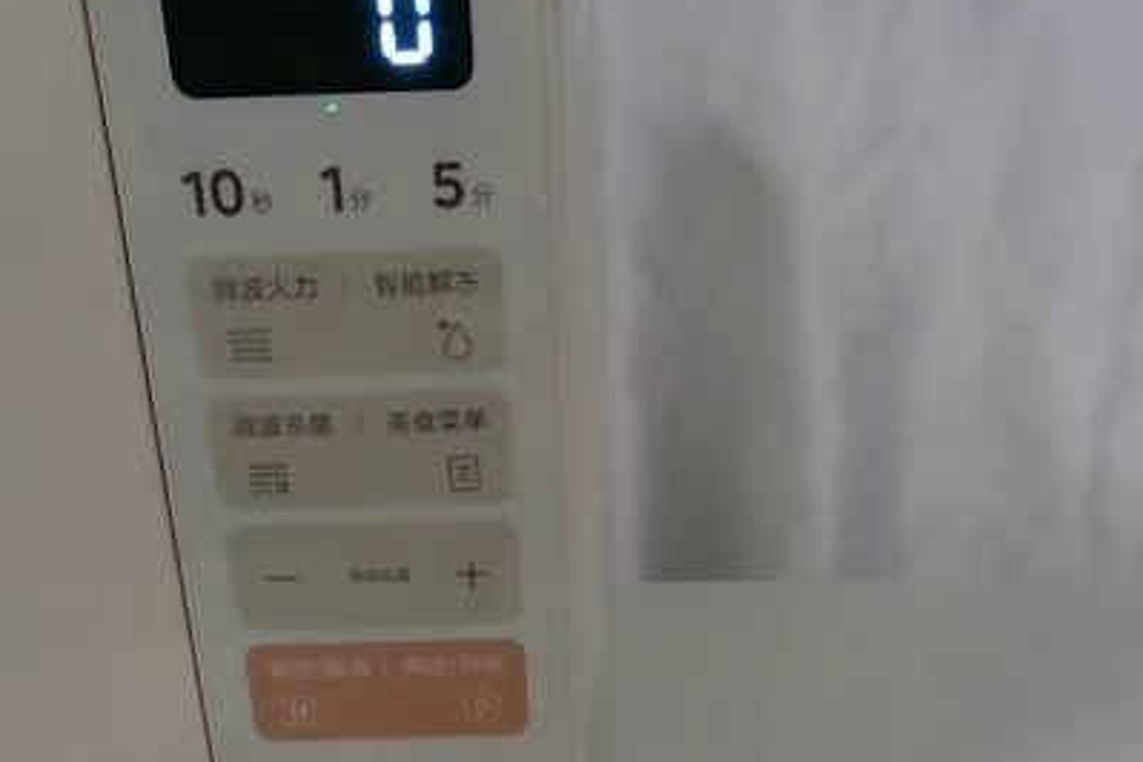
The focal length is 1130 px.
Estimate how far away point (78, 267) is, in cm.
20.8
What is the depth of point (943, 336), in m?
0.55
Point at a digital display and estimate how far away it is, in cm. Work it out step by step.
Pixel: (302, 15)
Edge pixels: (163, 24), (469, 12)
Size in the image = √((469 - 163)² + (24 - 12)²) = 306 px
Actual size ≈ 5.3 cm
Depth = focal length · actual size / size in the image = 1130 · 5.3 / 306 = 19.6 cm
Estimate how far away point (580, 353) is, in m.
0.22
